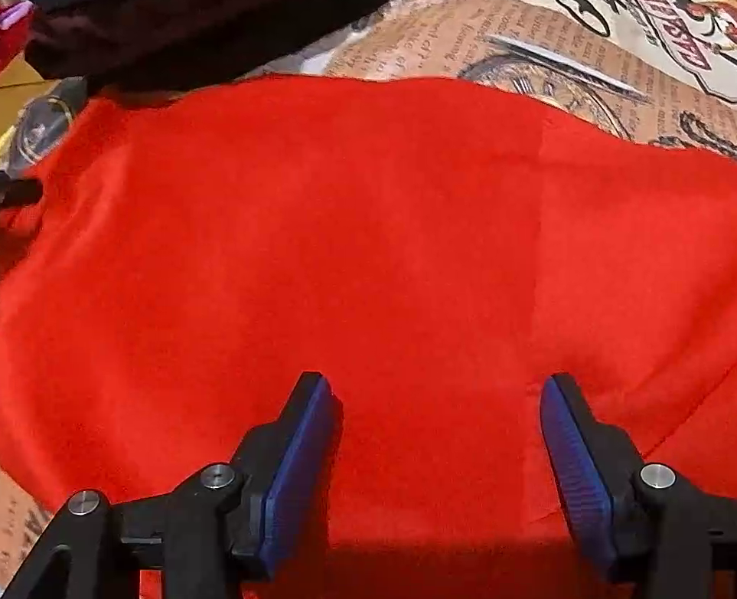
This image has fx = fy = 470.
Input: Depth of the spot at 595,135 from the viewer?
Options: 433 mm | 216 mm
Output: 216 mm
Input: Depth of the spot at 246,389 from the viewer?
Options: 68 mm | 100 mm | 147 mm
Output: 147 mm
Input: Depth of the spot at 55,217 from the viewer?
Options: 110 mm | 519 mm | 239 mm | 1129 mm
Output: 239 mm
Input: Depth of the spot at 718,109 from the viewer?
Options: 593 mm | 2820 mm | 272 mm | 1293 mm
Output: 272 mm
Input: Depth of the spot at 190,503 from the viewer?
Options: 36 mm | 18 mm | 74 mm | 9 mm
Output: 74 mm
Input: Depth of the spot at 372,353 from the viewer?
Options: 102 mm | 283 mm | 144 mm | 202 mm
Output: 144 mm
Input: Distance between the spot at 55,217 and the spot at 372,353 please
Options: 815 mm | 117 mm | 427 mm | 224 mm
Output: 224 mm
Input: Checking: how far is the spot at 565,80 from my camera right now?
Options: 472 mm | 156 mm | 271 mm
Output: 271 mm
